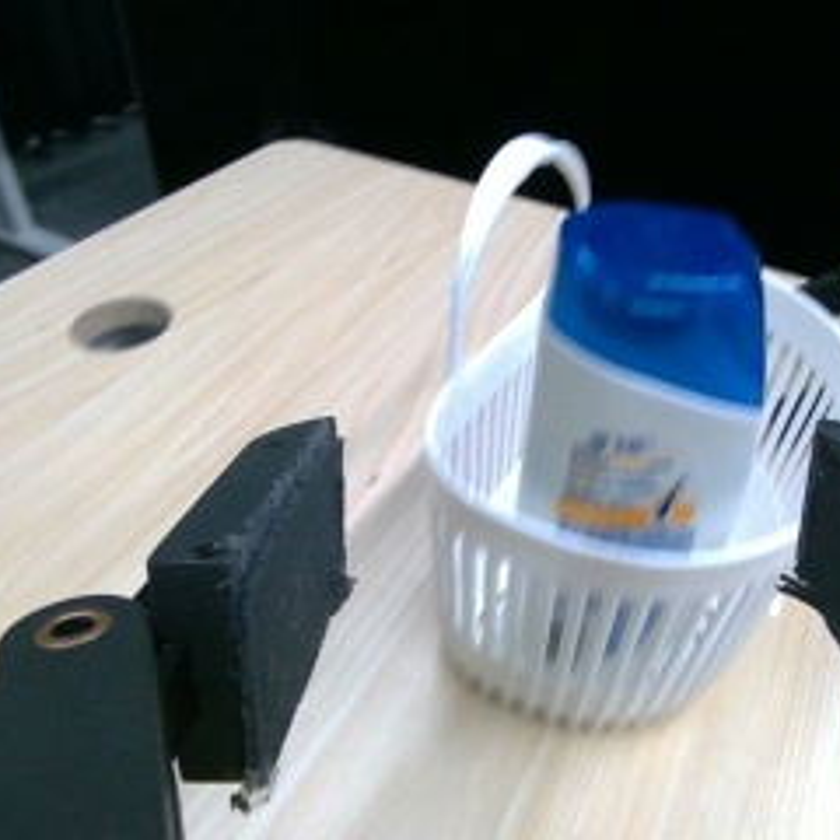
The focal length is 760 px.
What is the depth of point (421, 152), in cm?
141.2
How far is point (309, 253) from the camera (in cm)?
46.1
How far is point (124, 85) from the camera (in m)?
2.135
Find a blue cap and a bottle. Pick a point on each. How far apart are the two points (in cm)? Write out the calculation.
Blue cap: at (659, 292), depth ~ 16.9 cm
Bottle: at (649, 365), depth ~ 17.7 cm
Difference in the image plane ~ 1.6 cm
Depth difference = 17.7 - 16.9 = 0.8 cm
Distance = sqrt(difference in the image plane**2 + depth difference**2) = sqrt(1.6**2 + 0.8**2) = 1.8 cm
